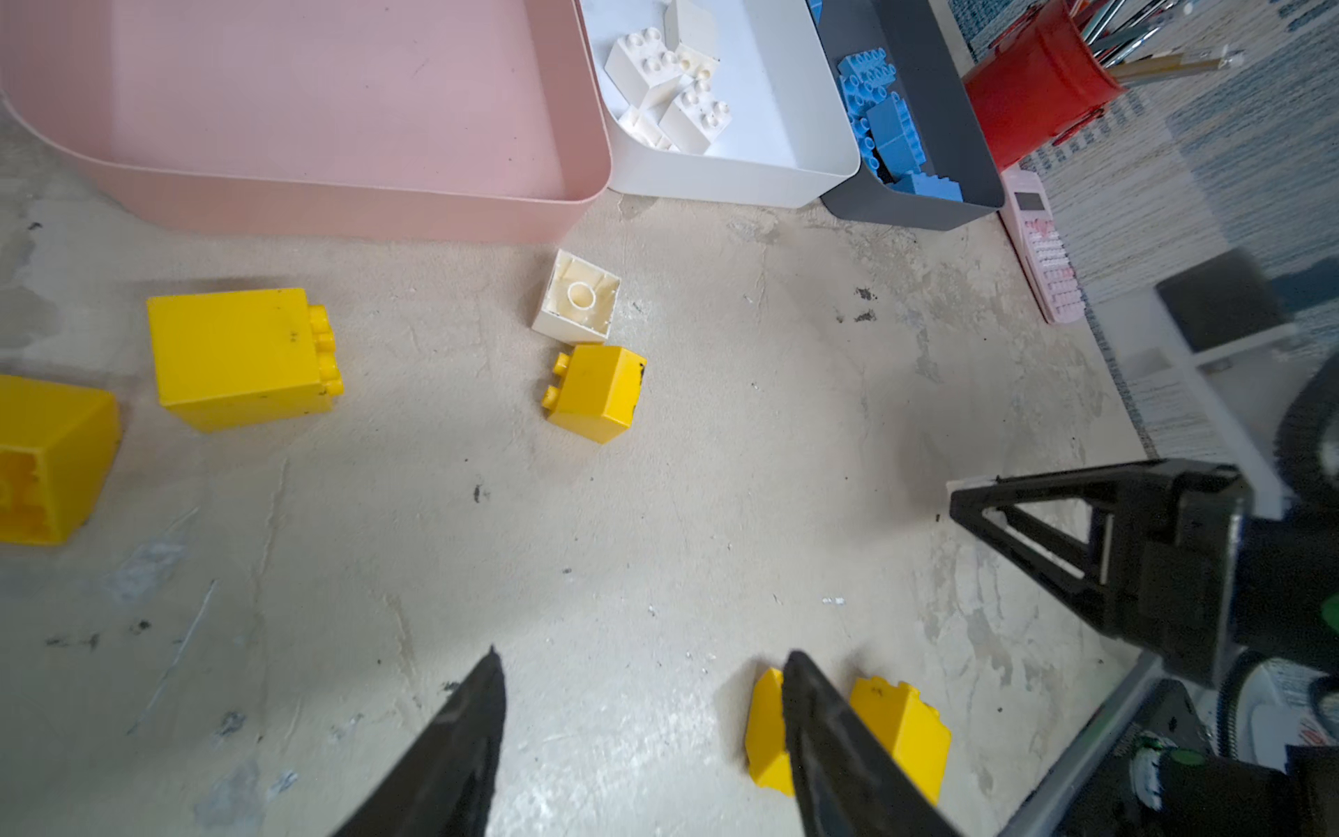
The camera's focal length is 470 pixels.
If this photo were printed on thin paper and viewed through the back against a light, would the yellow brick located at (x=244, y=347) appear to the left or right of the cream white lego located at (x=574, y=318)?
Right
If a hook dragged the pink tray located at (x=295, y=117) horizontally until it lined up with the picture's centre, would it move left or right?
Right
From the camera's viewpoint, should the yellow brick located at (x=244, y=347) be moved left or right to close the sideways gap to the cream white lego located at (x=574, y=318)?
Right
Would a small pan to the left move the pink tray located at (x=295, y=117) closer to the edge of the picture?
No
